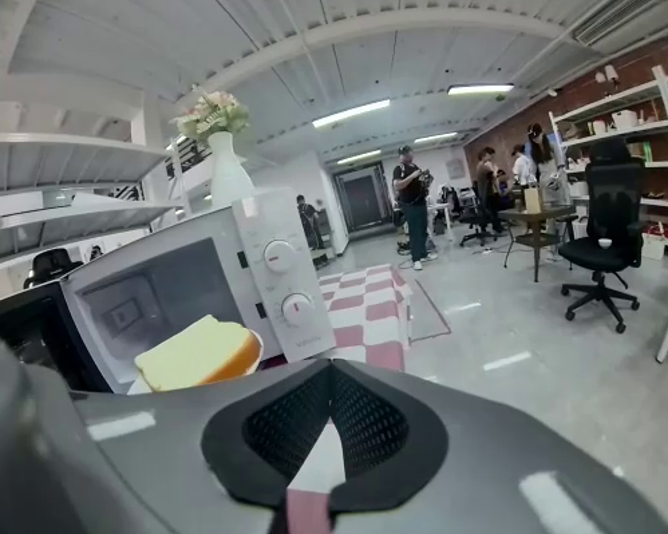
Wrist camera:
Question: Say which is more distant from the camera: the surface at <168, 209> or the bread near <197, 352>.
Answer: surface at <168, 209>

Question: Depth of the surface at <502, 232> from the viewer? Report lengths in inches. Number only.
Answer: 123.0

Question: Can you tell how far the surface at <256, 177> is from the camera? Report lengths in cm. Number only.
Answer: 463.1

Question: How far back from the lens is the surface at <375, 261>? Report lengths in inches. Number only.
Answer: 137.0

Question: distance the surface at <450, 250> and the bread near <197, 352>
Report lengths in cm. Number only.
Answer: 360.2

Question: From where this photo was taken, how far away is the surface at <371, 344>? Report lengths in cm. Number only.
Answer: 30.2

